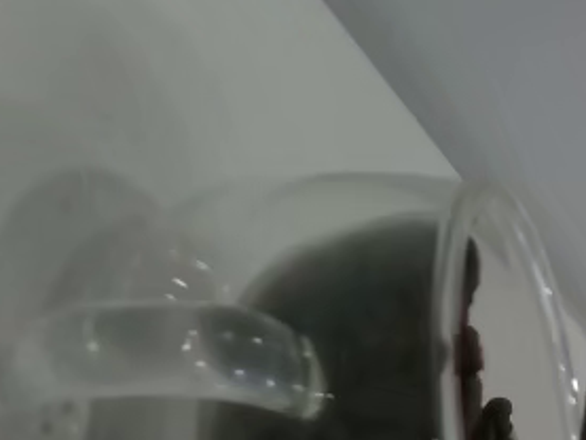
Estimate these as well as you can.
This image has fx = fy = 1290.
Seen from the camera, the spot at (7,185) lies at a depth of 23 cm.
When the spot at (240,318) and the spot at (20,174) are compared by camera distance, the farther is the spot at (20,174).
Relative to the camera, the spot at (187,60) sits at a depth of 30 cm.
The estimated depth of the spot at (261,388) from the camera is 19 cm.
